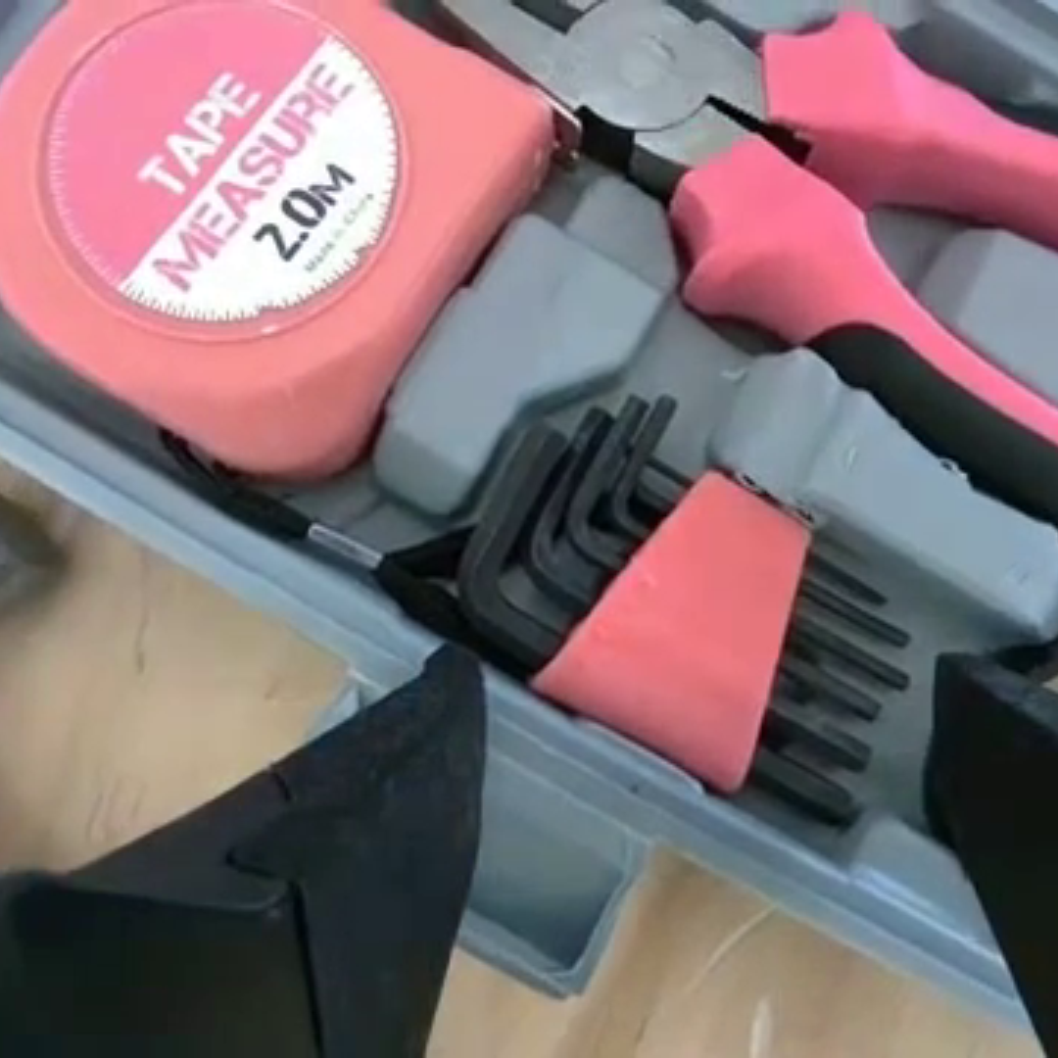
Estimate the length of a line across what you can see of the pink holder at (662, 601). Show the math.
Real size: about 3.2 cm
Edges: (635, 735), (763, 500)
Apparent size = sqrt((763 - 635)^2 + (735 - 500)^2) = 268 px
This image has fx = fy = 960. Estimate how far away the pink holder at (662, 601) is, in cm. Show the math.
Distance from the camera = focal length * real size / apparent size = 960 * 3.2 / 268 = 11.5 cm
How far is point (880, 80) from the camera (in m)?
0.125
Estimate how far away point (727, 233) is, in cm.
12.0
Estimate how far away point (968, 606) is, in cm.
11.9
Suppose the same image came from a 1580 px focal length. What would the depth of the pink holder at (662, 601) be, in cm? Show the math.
Distance from the camera = focal length * real size / apparent size = 1580 * 3.2 / 268 = 18.9 cm
